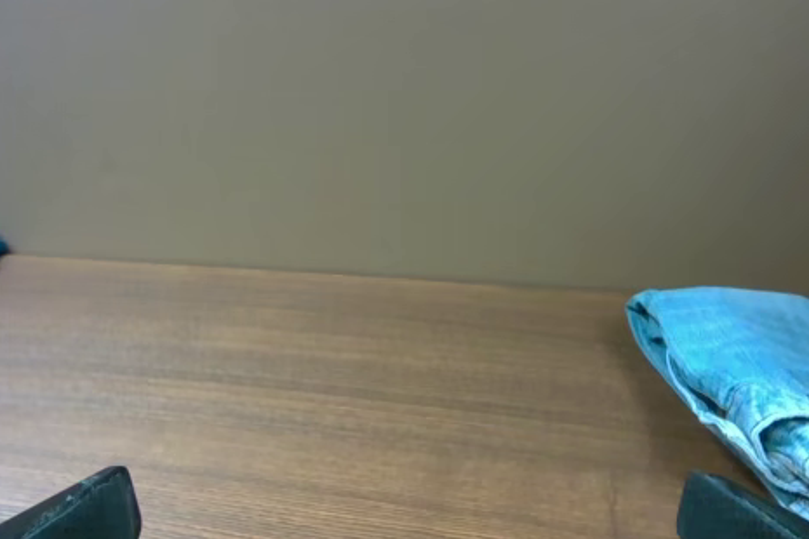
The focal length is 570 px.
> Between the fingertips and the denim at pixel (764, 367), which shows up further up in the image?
the denim at pixel (764, 367)
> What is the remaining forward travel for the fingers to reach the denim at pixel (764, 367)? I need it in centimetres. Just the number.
24.5
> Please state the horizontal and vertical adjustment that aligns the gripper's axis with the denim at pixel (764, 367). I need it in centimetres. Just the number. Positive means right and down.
(22.5, 12.9)
